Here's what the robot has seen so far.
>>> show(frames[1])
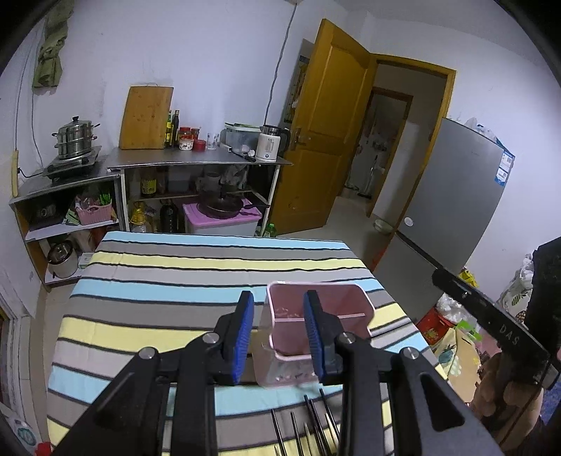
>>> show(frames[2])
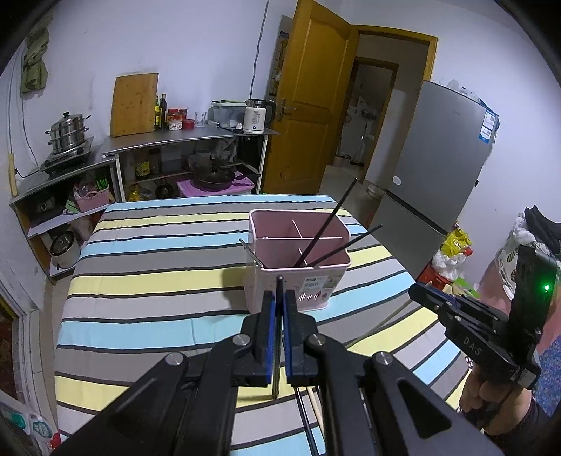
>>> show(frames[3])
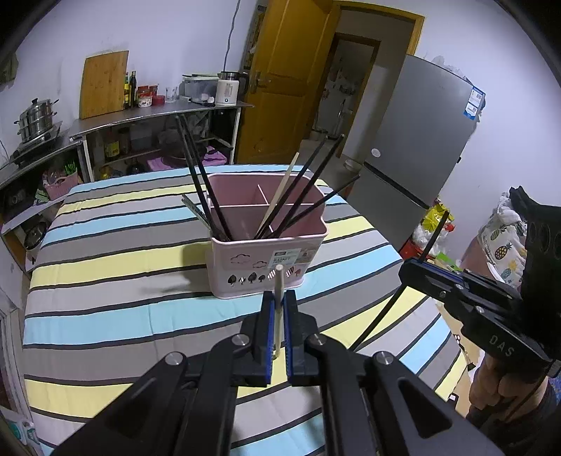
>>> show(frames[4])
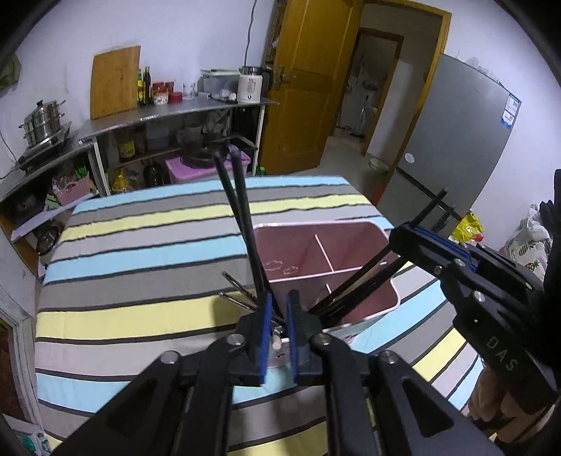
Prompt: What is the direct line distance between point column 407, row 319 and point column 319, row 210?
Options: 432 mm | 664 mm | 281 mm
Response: 281 mm

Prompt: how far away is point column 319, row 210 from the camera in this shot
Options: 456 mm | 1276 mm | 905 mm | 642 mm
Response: 456 mm

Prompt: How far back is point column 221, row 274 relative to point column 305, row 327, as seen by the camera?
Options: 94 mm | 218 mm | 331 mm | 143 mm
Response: 218 mm

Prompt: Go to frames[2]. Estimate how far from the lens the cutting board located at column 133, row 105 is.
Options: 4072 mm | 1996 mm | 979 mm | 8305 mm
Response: 979 mm

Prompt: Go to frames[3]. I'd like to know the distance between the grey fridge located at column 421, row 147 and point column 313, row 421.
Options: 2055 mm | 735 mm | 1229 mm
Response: 1229 mm

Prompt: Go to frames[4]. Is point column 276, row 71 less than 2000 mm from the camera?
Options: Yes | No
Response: Yes

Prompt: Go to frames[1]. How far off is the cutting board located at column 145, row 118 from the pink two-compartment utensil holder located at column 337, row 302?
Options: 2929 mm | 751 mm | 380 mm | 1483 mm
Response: 1483 mm

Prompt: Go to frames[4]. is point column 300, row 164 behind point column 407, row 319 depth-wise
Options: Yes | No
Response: Yes

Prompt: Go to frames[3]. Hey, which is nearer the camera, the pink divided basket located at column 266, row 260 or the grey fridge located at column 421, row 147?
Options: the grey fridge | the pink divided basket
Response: the pink divided basket

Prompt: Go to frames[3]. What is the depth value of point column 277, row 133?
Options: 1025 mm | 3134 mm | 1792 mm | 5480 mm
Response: 1792 mm

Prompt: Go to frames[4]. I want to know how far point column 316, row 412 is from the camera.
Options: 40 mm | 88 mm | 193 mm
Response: 193 mm

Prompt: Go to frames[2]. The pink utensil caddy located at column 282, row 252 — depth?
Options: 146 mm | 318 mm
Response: 318 mm

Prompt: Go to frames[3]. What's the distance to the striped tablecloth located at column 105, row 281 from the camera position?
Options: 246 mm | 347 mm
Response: 246 mm

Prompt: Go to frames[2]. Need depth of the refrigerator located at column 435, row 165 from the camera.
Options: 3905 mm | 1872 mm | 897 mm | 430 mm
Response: 897 mm

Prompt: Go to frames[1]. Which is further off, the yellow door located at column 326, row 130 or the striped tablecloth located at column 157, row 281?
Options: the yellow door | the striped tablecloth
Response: the yellow door

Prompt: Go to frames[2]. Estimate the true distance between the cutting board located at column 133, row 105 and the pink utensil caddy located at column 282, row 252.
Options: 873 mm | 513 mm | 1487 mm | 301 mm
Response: 1487 mm

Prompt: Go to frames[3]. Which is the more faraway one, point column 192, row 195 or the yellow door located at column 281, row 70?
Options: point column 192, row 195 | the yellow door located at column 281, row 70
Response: the yellow door located at column 281, row 70

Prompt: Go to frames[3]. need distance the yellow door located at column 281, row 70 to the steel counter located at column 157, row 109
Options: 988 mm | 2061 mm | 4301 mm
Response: 988 mm

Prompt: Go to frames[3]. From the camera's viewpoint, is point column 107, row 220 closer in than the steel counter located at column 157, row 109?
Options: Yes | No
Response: Yes

